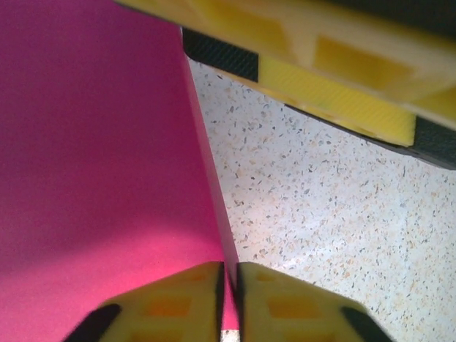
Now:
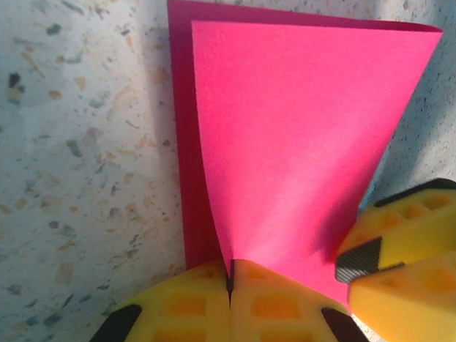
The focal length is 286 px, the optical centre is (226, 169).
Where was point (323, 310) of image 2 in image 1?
on the gripper
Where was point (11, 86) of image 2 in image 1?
out of view
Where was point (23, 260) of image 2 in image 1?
out of view
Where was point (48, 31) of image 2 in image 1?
out of view
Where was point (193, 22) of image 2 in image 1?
out of view
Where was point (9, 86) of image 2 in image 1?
out of view
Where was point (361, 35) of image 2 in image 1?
out of view
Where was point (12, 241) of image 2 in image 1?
out of view
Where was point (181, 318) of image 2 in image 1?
on the gripper
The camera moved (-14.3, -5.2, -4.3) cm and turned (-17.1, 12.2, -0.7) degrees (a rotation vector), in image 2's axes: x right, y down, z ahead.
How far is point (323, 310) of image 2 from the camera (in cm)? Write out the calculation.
Match in image 1: it moves with the camera, so can't triangulate
Estimated depth ≈ 6.0 cm
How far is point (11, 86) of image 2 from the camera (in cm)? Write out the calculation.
Match in image 1: out of view, so can't triangulate
Estimated depth ≈ 4.6 cm
